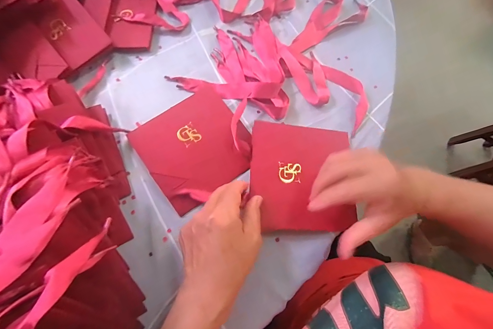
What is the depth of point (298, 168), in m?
0.307
